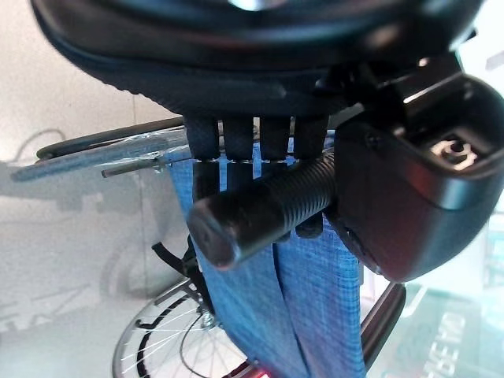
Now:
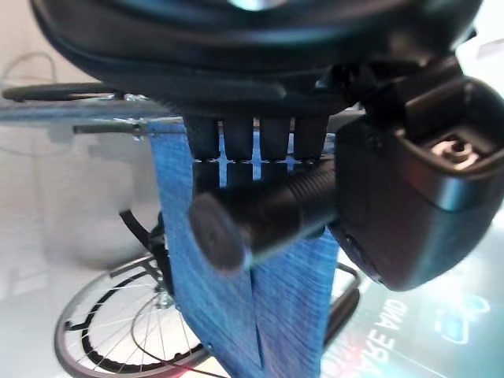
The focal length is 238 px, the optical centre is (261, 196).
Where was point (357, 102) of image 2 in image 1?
on the gripper
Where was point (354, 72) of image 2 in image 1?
on the gripper
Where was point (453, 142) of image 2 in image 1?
on the gripper
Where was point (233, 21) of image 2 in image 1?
on the gripper
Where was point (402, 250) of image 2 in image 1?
on the gripper
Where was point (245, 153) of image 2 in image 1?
on the gripper
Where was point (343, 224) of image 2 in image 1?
on the gripper
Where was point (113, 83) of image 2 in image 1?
on the gripper
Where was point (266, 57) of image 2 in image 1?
on the gripper
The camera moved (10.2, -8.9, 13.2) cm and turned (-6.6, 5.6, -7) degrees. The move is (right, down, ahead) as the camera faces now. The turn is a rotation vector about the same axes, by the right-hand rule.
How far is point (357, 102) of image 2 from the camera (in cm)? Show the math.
In image 1: it moves with the camera, so can't triangulate
Depth ≈ 6.9 cm
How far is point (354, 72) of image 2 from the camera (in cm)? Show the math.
In image 1: it moves with the camera, so can't triangulate
Depth ≈ 5.8 cm
